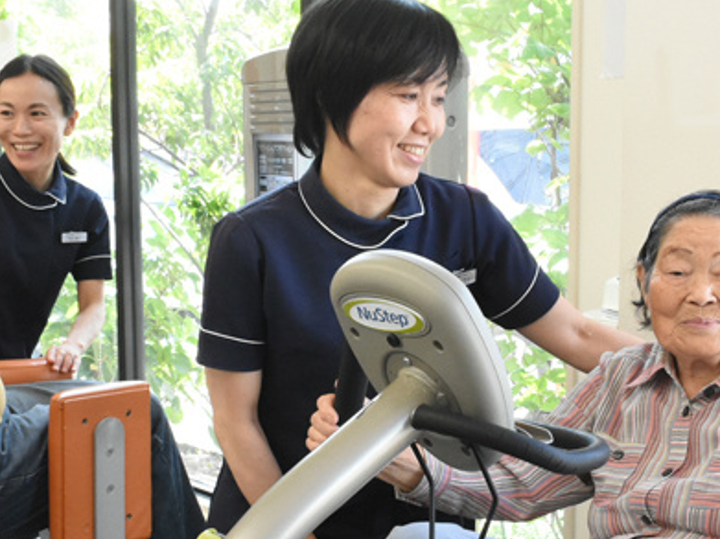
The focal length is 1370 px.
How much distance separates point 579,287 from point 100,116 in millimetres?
2567

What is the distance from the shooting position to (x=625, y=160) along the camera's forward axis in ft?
8.05

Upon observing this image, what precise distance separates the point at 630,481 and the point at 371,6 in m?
0.74

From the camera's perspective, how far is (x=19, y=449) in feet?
7.88

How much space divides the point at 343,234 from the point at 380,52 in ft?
0.83

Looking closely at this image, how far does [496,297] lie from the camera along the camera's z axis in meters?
2.10

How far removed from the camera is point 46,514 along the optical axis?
249 centimetres

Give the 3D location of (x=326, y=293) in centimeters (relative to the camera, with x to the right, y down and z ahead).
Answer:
(-5, 3, 192)

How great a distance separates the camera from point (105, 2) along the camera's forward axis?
4686mm

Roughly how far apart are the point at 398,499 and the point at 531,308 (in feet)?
1.26

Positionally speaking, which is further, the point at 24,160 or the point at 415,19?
the point at 24,160

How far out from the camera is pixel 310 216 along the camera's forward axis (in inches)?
76.2

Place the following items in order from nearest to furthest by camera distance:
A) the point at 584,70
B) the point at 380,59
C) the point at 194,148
the point at 380,59
the point at 584,70
the point at 194,148

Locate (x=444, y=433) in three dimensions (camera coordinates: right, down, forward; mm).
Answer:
(80, 156, 1306)

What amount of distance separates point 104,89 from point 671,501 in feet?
10.9

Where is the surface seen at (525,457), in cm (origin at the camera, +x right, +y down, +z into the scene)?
(15, 17, 127)

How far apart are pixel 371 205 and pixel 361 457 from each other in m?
0.73

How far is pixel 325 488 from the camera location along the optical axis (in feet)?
4.17

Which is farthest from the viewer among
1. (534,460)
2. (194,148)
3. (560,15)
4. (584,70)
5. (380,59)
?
(194,148)

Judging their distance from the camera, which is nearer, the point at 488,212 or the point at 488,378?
the point at 488,378

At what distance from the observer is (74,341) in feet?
11.1

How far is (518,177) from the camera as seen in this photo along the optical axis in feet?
10.9

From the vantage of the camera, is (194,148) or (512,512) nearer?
(512,512)
